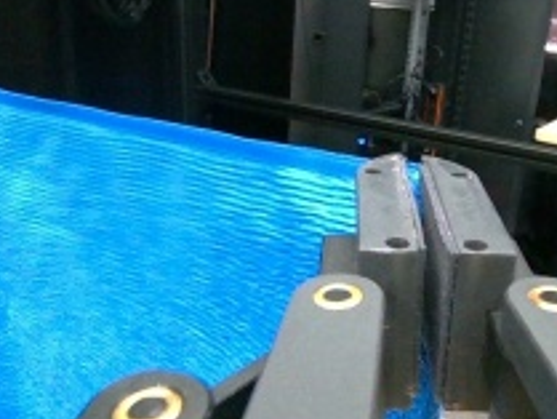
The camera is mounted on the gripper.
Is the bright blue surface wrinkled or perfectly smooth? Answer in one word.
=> Wrinkled
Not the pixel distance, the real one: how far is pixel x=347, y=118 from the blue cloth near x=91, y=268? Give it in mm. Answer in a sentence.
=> Taking depth into account, pixel x=347, y=118 and the blue cloth near x=91, y=268 are 1093 millimeters apart.
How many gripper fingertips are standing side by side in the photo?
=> There are two gripper fingertips.
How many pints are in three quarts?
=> There are six pints in three quarts.
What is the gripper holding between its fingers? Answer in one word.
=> Nothing
